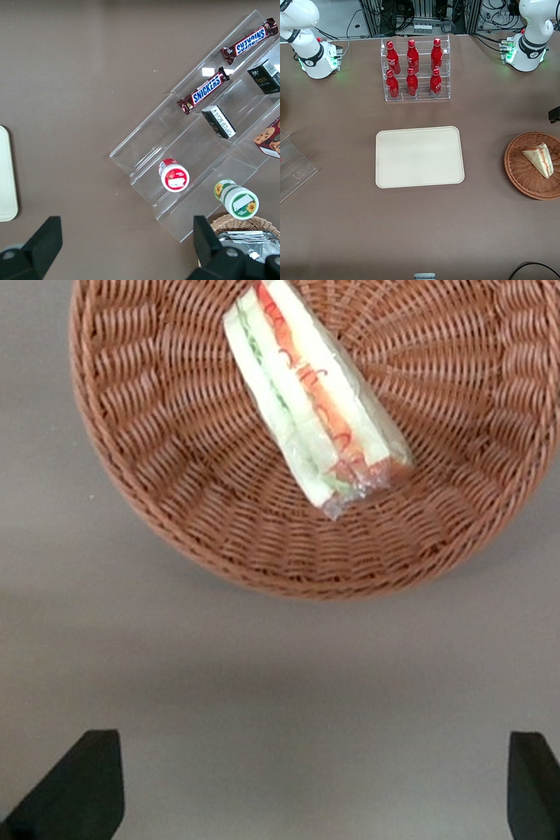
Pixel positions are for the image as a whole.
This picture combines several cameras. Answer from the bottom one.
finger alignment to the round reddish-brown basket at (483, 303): Right: 8.4cm and up: 15.0cm.
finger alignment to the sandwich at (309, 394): Left: 1.8cm and up: 9.2cm.
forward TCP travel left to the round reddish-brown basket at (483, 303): 27.2cm.
